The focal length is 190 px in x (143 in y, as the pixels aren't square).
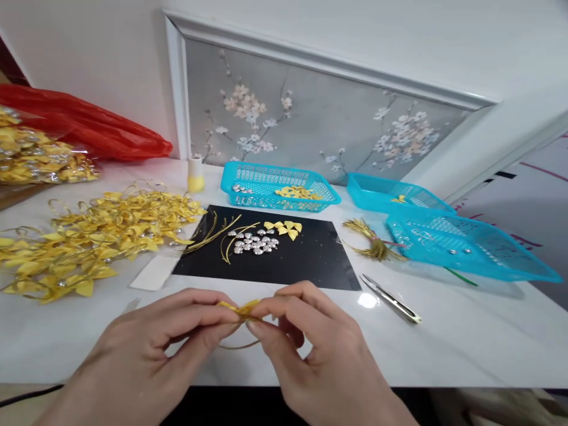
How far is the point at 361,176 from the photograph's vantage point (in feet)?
2.148

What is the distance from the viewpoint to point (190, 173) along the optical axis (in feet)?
1.260

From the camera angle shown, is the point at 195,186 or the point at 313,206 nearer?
the point at 195,186

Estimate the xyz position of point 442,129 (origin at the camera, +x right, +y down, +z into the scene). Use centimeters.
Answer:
(43.3, -30.4, 56.7)

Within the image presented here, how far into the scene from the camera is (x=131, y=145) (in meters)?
0.396

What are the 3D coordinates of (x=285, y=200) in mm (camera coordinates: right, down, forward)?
(3, -41, 487)

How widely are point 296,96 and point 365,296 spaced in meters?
0.586

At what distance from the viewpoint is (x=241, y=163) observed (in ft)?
1.689

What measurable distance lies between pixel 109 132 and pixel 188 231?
1.136 feet

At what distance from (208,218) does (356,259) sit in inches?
12.15

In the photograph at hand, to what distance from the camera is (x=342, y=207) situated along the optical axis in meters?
0.557

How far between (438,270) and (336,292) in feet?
0.835

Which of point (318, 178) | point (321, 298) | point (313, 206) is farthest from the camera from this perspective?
point (318, 178)

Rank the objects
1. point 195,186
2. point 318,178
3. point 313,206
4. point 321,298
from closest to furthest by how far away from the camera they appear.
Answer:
point 321,298 < point 195,186 < point 313,206 < point 318,178

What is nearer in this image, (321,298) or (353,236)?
(321,298)

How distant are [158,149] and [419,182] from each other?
0.844 meters

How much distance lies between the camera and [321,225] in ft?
1.481

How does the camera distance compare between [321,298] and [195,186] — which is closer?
[321,298]

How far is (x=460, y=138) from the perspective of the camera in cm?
59.3

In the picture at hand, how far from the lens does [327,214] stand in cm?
49.9

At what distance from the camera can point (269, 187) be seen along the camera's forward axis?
1.775 feet

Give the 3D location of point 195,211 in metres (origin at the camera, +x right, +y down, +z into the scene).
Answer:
(-0.181, -0.004, 0.366)

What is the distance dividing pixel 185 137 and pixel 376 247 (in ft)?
2.028
